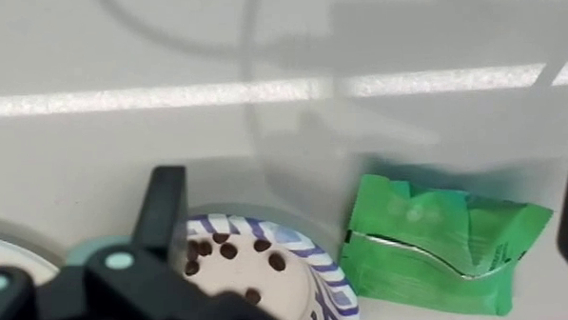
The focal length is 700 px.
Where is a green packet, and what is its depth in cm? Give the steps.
Position in the image: (439, 243)
Endpoints: (349, 232), (517, 263)
Size in pixels = sqrt((517 - 349)^2 + (263 - 232)^2) = 171 px
Real size ≈ 9.0 cm
Depth = focal length * real size / size in pixels = 700 * 9.0 / 171 = 36.8 cm
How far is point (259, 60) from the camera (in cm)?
34.3
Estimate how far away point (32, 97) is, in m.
0.358
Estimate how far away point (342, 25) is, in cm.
33.2
